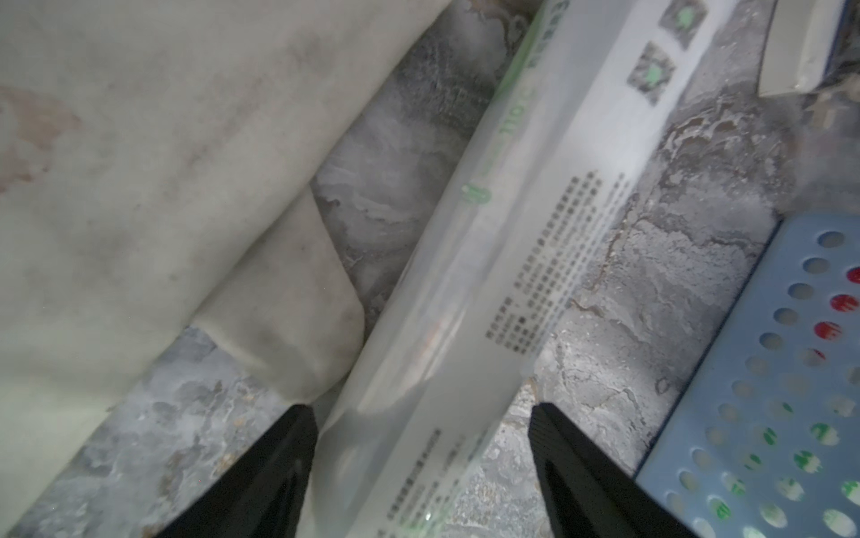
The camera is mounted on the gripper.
How far past the fingertips, in the pointing direction, is the adjoining cloth located at column 163, row 186 in inches? Format: JSON Answer: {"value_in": 0.5}
Need the left-right offset of the adjoining cloth located at column 163, row 186 wrt the fingertips. Measure in inches. Format: JSON Count left as positive. Answer: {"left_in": 2.6}
How much do I need to move up or down, in my own frame, to center the gripper on the adjoining cloth located at column 163, row 186 in inches? Format: JSON Use signs: + is up. Answer: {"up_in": 2.7}
